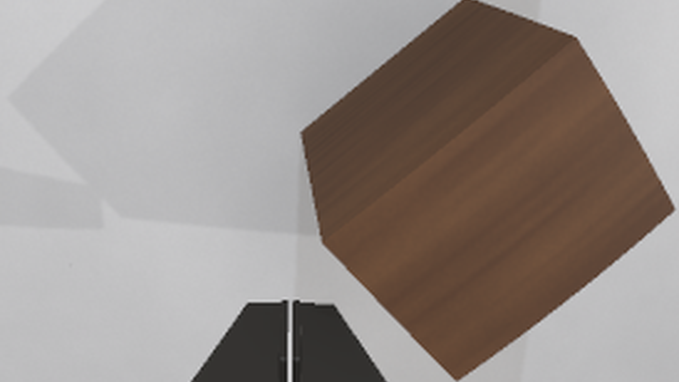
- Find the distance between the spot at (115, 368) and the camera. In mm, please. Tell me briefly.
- From the viewpoint of this photo, the spot at (115, 368) is 152 mm away.
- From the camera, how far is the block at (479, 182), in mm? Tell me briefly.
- The distance between the lens and the block at (479, 182) is 88 mm.
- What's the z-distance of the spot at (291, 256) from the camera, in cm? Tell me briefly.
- The spot at (291, 256) is at a depth of 14.5 cm.
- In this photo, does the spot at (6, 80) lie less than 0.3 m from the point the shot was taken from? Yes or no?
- Yes
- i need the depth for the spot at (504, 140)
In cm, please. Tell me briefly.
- The distance from the camera to the spot at (504, 140) is 8.6 cm.
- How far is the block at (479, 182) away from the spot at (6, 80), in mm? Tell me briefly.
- Between the block at (479, 182) and the spot at (6, 80), the distance is 97 mm.
